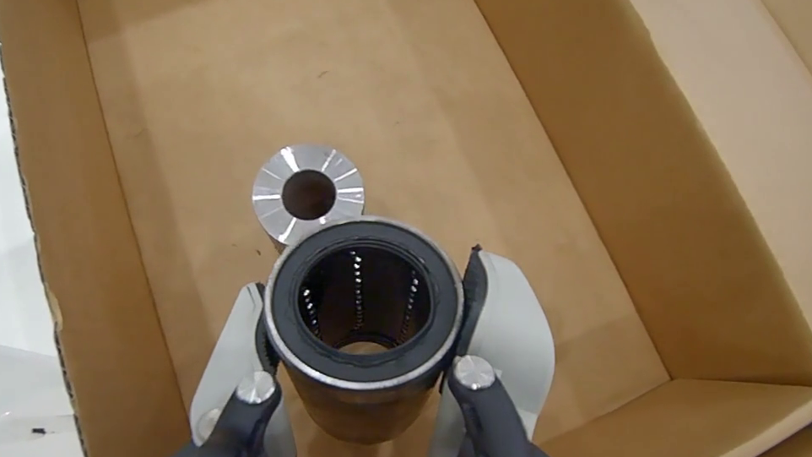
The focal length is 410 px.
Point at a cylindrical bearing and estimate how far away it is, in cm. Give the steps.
Location: (363, 373)
Endpoints: (287, 369), (460, 279)
Size in the image = √((460 − 287)² + (369 − 279)²) = 195 px
True size ≈ 4.9 cm
Depth = focal length × true size ÷ size in the image = 410 × 4.9 ÷ 195 = 10.3 cm
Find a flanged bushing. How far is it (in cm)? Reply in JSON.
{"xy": [349, 194], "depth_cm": 13.3}
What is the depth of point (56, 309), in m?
0.112
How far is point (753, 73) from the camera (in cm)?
16.1
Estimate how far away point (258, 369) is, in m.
0.095
